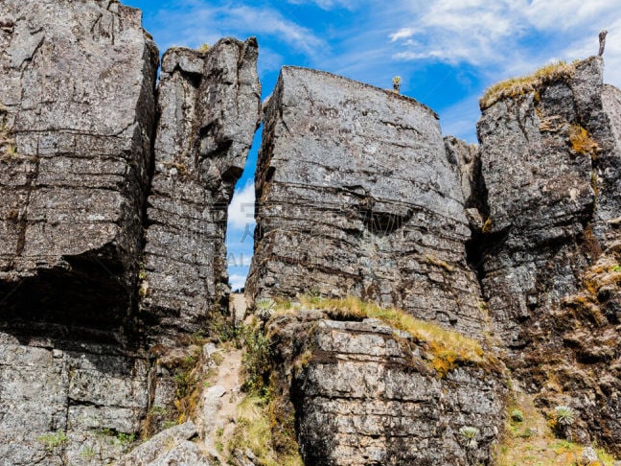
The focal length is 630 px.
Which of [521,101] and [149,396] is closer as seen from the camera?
[149,396]

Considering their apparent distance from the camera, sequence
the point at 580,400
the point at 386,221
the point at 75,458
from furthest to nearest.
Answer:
the point at 386,221 → the point at 580,400 → the point at 75,458

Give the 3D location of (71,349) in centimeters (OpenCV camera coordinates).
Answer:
(-412, 201, 1082)

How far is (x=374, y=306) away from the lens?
11.6m

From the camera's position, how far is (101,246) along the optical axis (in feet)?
34.0

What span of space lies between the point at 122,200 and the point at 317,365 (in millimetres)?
4557

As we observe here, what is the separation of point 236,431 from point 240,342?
2.41 meters

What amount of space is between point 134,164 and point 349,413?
6.12m

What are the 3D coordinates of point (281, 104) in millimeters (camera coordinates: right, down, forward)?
(-651, -2865, 14107)

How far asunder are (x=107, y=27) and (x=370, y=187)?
6438mm

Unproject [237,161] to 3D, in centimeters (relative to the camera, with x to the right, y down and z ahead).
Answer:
(-156, -152, 1350)

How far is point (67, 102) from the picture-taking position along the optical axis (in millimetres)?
11805

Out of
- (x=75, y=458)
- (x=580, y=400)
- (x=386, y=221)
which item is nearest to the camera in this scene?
(x=75, y=458)

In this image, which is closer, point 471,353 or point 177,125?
point 471,353

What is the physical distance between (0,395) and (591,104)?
13375 mm

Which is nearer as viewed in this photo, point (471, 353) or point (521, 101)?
point (471, 353)

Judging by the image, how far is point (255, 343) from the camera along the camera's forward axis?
1092 centimetres

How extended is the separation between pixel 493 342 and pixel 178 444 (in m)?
7.63

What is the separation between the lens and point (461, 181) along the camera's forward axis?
16877 mm

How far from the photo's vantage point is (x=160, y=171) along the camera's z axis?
13248mm

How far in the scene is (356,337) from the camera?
31.7ft

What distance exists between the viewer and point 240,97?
46.2ft

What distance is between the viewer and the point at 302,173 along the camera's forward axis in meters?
13.5
